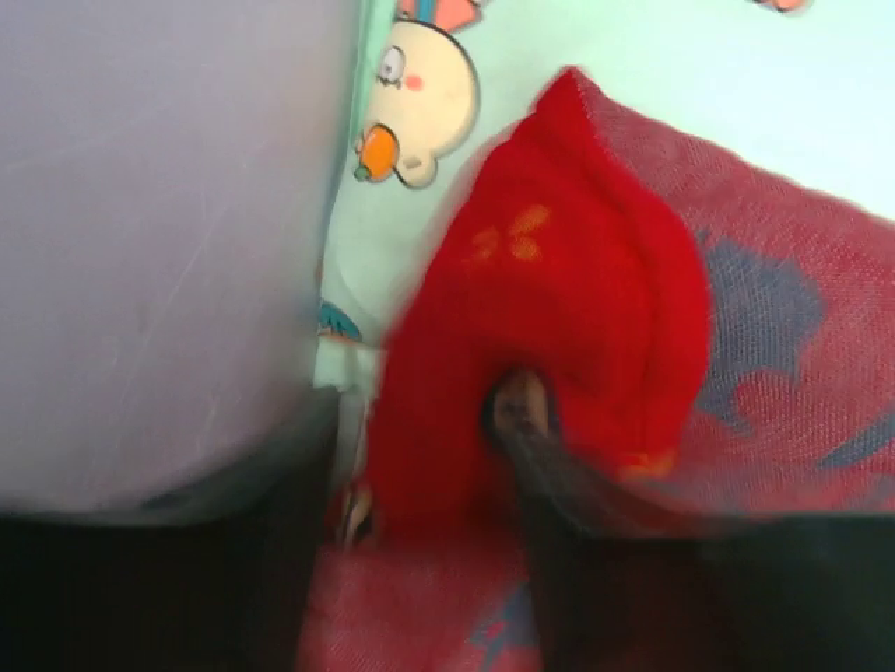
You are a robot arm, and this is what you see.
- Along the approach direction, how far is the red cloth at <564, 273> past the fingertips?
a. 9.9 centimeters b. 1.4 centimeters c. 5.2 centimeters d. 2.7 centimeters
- c
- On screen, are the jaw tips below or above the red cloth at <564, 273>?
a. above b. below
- b
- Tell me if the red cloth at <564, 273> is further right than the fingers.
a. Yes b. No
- a
